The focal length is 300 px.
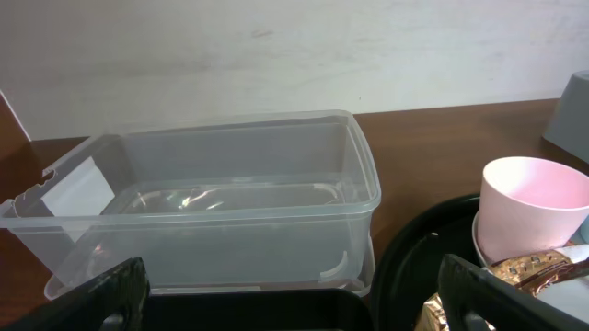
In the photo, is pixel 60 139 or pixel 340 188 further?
pixel 60 139

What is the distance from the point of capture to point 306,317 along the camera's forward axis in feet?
0.803

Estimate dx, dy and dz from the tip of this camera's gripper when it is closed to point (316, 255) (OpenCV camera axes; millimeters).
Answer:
(19, 42, 159)

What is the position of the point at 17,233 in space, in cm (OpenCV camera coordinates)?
(-22.2, 5.3, 23.7)

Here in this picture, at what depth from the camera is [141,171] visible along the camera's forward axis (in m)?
0.418

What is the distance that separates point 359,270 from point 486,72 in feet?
1.720

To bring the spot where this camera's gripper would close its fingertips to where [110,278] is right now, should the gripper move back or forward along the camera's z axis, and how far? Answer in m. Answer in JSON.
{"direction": "back", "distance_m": 0.018}

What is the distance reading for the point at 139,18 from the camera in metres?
0.516

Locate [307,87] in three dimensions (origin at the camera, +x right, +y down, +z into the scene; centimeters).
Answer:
(2.5, -15.6, 59.3)

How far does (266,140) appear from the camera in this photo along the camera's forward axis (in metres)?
0.391

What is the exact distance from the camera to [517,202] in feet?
0.748

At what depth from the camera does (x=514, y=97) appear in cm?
61.9

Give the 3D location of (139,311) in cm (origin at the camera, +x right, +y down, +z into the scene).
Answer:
(-4.7, 4.4, 9.0)

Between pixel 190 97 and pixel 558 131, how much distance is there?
639mm

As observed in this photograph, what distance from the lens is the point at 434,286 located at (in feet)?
0.896

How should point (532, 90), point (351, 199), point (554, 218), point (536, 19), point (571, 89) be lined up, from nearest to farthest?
point (554, 218)
point (351, 199)
point (571, 89)
point (536, 19)
point (532, 90)

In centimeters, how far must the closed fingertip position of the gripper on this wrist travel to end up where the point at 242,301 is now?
17.5

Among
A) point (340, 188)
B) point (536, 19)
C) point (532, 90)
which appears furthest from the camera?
point (532, 90)

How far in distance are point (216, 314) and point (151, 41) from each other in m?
0.491

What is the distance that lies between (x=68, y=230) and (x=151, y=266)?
2.80 inches

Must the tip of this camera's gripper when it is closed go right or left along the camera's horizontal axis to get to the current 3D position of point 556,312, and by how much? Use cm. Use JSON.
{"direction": "right", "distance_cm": 5.4}

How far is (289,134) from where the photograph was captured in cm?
38.5

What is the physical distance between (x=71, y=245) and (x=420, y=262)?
318mm

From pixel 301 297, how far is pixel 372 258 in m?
0.094

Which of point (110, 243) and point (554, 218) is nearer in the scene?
point (554, 218)

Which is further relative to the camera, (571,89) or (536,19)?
(536,19)

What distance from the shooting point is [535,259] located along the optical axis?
0.763ft
